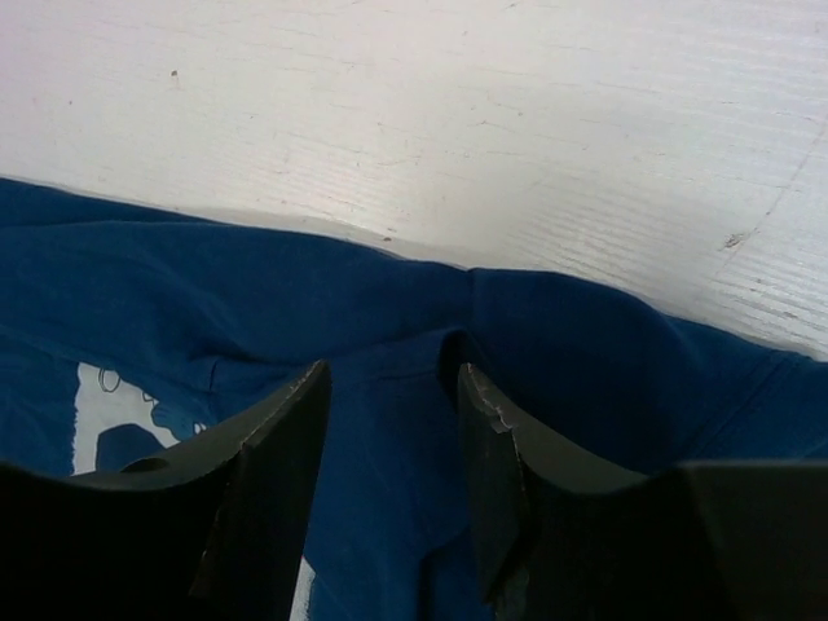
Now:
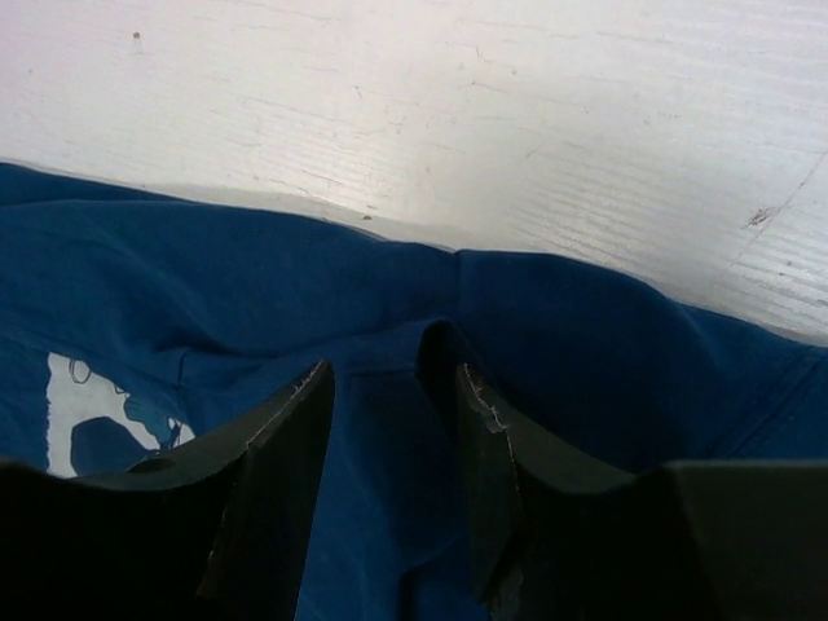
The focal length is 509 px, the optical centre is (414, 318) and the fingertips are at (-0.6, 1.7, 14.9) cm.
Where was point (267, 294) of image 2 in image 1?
[294, 307]
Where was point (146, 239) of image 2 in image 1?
[182, 258]
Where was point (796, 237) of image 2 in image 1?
[764, 258]
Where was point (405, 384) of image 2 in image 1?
[427, 386]
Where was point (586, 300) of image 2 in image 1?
[585, 313]
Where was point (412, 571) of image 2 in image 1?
[431, 553]
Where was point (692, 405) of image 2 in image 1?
[678, 404]
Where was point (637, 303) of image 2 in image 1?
[629, 315]
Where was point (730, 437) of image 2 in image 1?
[708, 427]
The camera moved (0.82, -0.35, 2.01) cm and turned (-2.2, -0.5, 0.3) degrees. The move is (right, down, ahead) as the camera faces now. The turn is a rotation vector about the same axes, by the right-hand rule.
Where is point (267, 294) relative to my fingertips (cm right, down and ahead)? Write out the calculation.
Same point in image 1: (294, 307)
Lens distortion: small
Corrected for the turn = (294, 307) rotated by (2.2, 0.5, -0.3) degrees = (298, 288)
Parallax in x = 298 − 267 = 31 px
Pixels from centre = 298 − 414 = -116 px
Depth = (focal length × move right − pixels from centre × move ahead) ÷ parallax = (509 × 0.82 − (-116) × 2.01) ÷ 31 = (417.38 − (-233.16)) ÷ 31 = 650.54 ÷ 31 = 21.0 cm
Right of the camera = (x − centre x) × depth ÷ focal length = (267 − 414) × 21.0 ÷ 509 = -6.1 cm
Down from the camera = (y − centre y) × depth ÷ focal length = (294 − 318) × 21.0 ÷ 509 = -1.0 cm
Offset = (right, down, depth) − fingertips = (-6.1, -1.0, 21.0) − (-0.6, 1.7, 14.9) = (-5.5, -2.7, 6.1) cm
Between the fingers? no
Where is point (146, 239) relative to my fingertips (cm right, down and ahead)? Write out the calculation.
Same point in image 1: (182, 258)
Lens distortion: small
Corrected for the turn = (182, 258) rotated by (2.2, 0.5, -0.3) degrees = (186, 240)
Parallax in x = 186 − 146 = 40 px
Pixels from centre = 186 − 414 = -228 px
Depth = (focal length × move right − pixels from centre × move ahead) ÷ parallax = (509 × 0.82 − (-228) × 2.01) ÷ 40 = (417.38 − (-458.28)) ÷ 40 = 875.66 ÷ 40 = 21.9 cm
Right of the camera ≈ -11.7 cm
Down from the camera ≈ -3.4 cm
Offset = (right, down, depth) − fingertips = (-11.7, -3.4, 21.9) − (-0.6, 1.7, 14.9) = (-11.1, -5.1, 7.0) cm
Between the fingers? no
